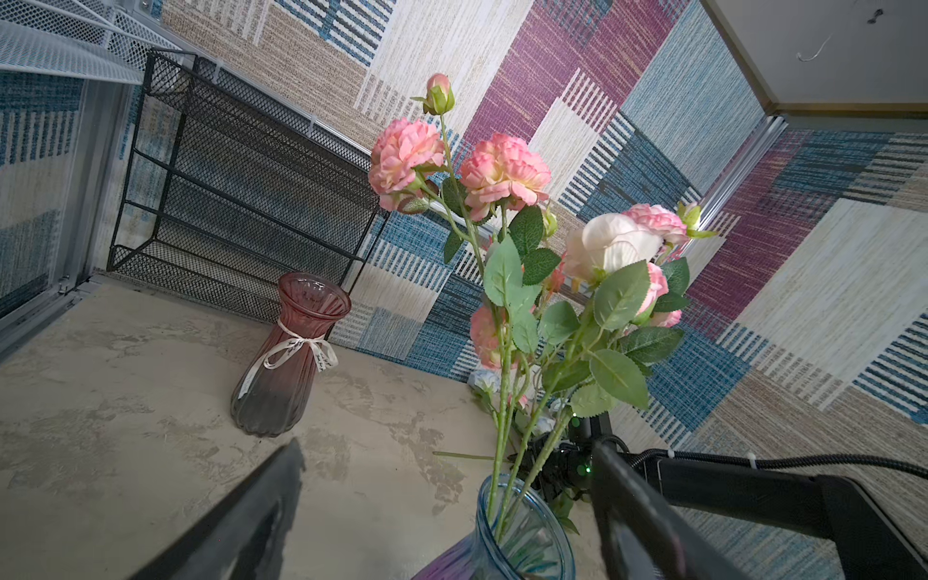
<question>If the hand keeps moving straight where it points, how far until the fingertips are level with the white ribbon? Give it in m. Digits only.</question>
<answer>0.284</answer>
<question>On which side, left or right, of the fingers is the vase near (275, 383)?</question>
<answer>left</answer>
<question>Sideways, where's the white ribbon compared to the fingertips? Give it in m. Digits only. Positive means right.</question>
<answer>-0.196</answer>
<question>Teleop check — nudging the hand 0.5 metres forward, would it still be short of the vase near (275, 383)? Return a boolean.</question>
<answer>false</answer>
